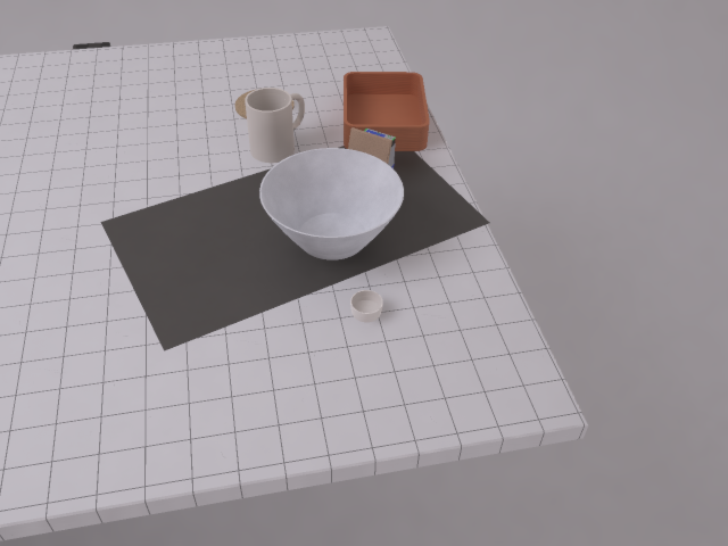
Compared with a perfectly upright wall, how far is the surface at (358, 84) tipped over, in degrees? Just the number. 0
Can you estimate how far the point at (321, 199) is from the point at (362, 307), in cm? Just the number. 20
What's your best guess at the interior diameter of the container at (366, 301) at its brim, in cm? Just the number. 4
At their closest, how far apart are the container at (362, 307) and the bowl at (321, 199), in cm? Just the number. 6
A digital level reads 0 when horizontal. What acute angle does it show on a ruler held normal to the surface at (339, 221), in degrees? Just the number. 90
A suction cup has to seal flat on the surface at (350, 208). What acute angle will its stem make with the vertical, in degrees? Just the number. 57
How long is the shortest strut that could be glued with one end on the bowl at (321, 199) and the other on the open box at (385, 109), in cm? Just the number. 12
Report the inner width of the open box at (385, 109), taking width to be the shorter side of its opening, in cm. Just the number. 12
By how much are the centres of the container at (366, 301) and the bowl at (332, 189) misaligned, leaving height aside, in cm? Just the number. 15
